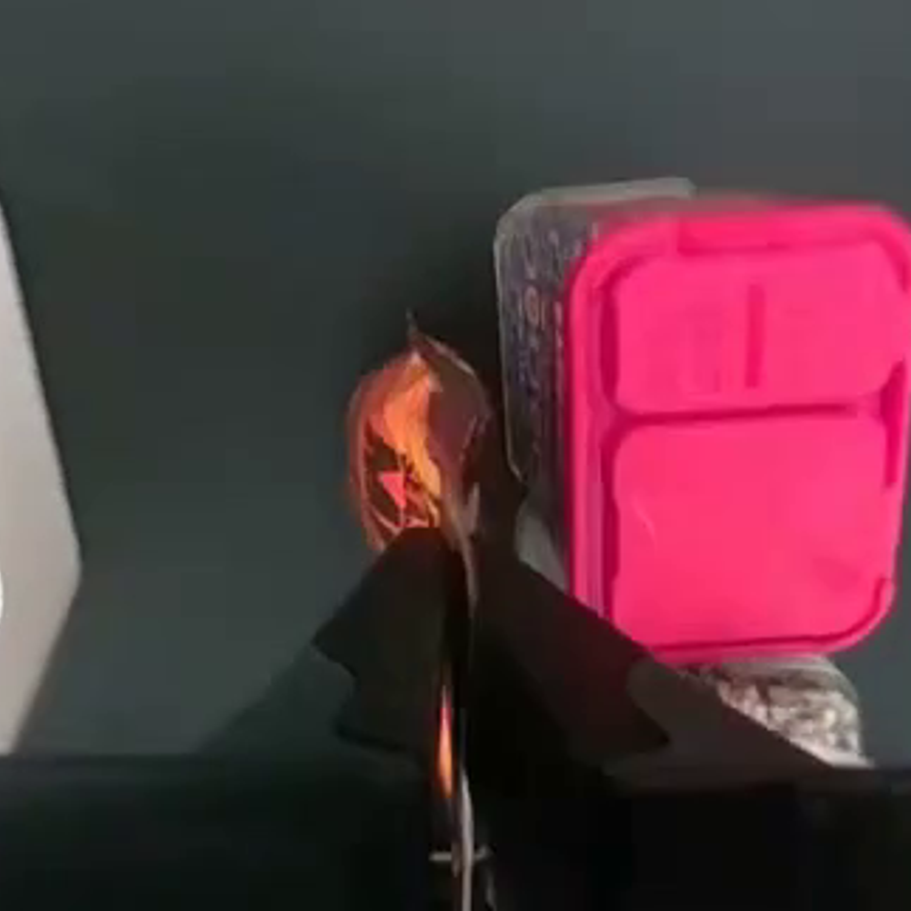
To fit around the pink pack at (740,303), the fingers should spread 0.048 m.
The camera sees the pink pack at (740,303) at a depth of 0.121 m.
